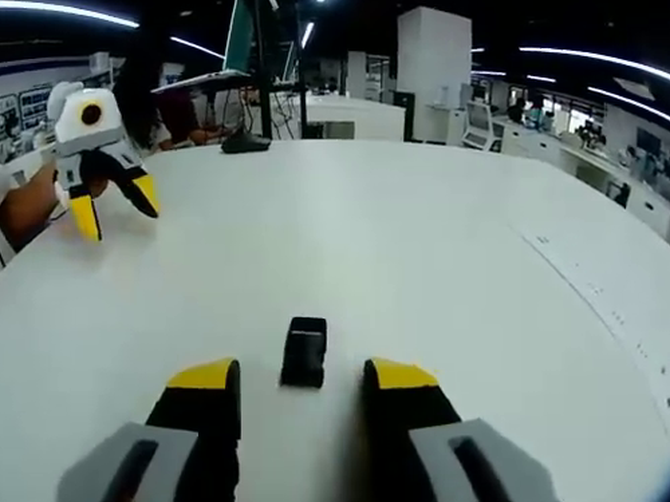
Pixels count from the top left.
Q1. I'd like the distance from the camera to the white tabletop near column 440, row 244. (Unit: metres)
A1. Approx. 0.240 metres.

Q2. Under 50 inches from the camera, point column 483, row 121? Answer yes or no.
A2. No.

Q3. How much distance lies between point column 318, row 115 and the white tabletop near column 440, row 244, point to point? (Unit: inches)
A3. Approx. 74.1 inches.

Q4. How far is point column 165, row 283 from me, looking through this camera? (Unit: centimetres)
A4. Approx. 17.8 centimetres.

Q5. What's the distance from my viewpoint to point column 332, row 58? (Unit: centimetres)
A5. Approx. 484.4 centimetres.

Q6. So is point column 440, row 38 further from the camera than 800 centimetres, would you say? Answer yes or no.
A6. No.

